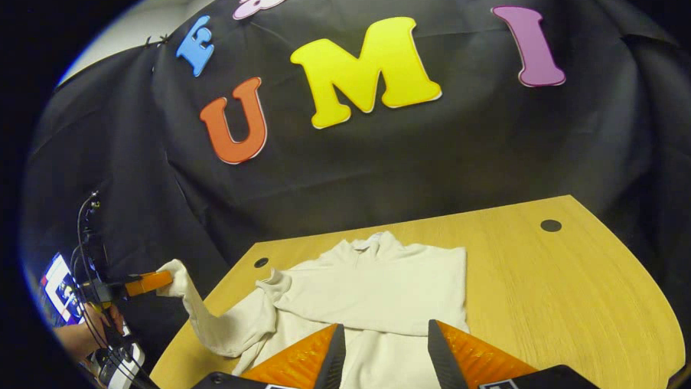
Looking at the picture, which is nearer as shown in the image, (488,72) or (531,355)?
(531,355)

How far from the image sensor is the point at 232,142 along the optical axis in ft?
2.60

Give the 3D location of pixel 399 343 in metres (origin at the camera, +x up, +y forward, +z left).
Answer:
(-0.241, 0.285, -0.071)

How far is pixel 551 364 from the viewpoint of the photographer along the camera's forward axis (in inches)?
5.87

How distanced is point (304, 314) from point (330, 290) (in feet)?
0.29

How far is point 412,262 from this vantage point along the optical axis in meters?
0.50

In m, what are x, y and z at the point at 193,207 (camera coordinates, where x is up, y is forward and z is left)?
(-0.045, 0.968, 0.701)

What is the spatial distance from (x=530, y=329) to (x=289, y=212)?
781 millimetres

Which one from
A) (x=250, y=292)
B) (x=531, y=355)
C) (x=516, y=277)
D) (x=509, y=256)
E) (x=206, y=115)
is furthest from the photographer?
(x=206, y=115)

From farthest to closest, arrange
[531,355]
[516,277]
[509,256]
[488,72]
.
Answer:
[488,72], [509,256], [516,277], [531,355]

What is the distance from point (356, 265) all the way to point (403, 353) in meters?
0.32

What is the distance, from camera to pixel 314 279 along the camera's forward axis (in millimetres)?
566

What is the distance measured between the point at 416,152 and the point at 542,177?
1.240 ft

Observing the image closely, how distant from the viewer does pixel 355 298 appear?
446mm

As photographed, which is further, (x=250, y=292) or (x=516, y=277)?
(x=250, y=292)

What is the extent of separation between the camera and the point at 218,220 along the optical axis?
3.220 feet

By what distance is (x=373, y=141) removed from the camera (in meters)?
0.65

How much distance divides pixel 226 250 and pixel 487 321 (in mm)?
1114

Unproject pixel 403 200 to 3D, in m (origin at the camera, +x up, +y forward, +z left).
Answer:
(-0.018, 0.695, -0.167)

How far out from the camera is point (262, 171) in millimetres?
801

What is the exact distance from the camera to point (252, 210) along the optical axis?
89.1 centimetres

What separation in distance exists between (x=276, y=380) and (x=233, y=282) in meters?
0.74

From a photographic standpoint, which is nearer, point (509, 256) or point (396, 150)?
point (509, 256)
